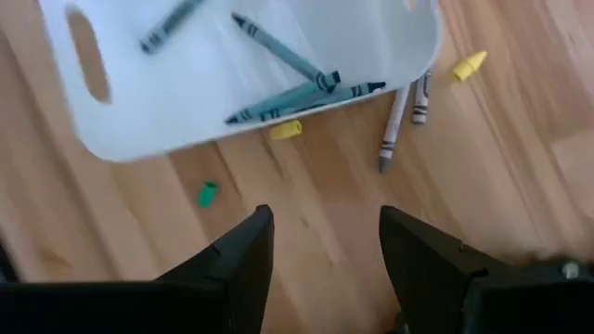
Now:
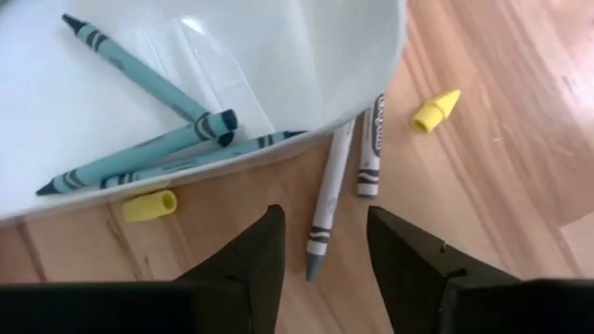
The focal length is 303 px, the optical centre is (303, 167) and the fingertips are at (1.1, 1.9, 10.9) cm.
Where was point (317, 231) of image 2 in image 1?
[386, 143]
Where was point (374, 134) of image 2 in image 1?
[425, 83]
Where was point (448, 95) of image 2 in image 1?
[477, 55]
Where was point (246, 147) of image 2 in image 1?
[344, 93]
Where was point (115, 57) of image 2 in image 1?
[264, 41]
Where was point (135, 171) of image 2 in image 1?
[279, 109]
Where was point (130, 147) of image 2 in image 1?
[277, 94]
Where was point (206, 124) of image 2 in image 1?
[323, 80]
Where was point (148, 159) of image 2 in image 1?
[287, 101]
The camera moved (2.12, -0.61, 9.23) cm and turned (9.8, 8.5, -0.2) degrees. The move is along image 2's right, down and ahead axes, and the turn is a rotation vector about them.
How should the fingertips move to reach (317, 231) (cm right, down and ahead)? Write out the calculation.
Same point in image 1: (386, 143)
Lens distortion: small
With the camera's turn undone = (386, 143) rotated by (-9.8, -8.5, 0.2) degrees = (339, 195)
Disparity in y = 195 - 231 = -36 px
Pixels from centre = 195 - 167 = 28 px
Depth = (focal length · move down - pixels from centre · move ahead) / disparity = (303 · (-0.61) - 28 · 9.23) / (-36) = (-184.83 - 258.44) / (-36) = -443.27 / (-36) = 12.3 cm
Right of the camera = (x - centre x) · depth / focal length = (317 - 303) · 12.3 / 303 = 0.6 cm
Down from the camera = (y - centre y) · depth / focal length = (231 - 167) · 12.3 / 303 = 2.6 cm
From the fingertips = (right, down, depth) - fingertips = (0.6, 2.6, 12.3) - (1.1, 1.9, 10.9) = (-0.5, 0.7, 1.4) cm
Would closing now pinch that exact spot? maybe
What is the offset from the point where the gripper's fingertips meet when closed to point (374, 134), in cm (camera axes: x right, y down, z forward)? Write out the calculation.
Same point in image 1: (425, 83)
Lens distortion: small
With the camera's turn undone = (425, 83) rotated by (-9.8, -8.5, 0.2) degrees = (373, 140)
Disparity in y = 140 - 134 = 6 px, too small to triangulate
Estimated depth ≈ 13.9 cm
Right of the camera = (x - centre x) · depth / focal length = (374 - 303) · 13.9 / 303 = 3.3 cm
Down from the camera = (y - centre y) · depth / focal length = (134 - 167) · 13.9 / 303 = -1.5 cm
From the fingertips = (right, down, depth) - fingertips = (3.3, -1.5, 13.9) - (1.1, 1.9, 10.9) = (2.2, -3.4, 3.0) cm
Would closing now pinch that exact spot? no
